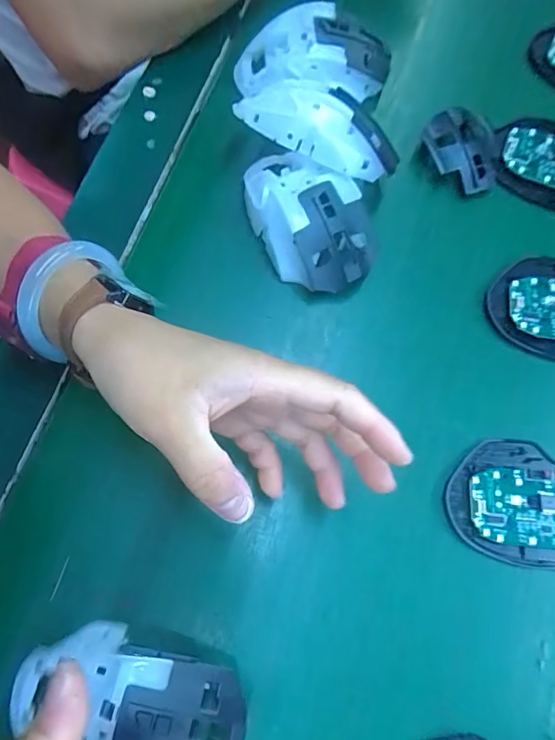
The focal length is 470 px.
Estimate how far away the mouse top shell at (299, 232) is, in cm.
32.5
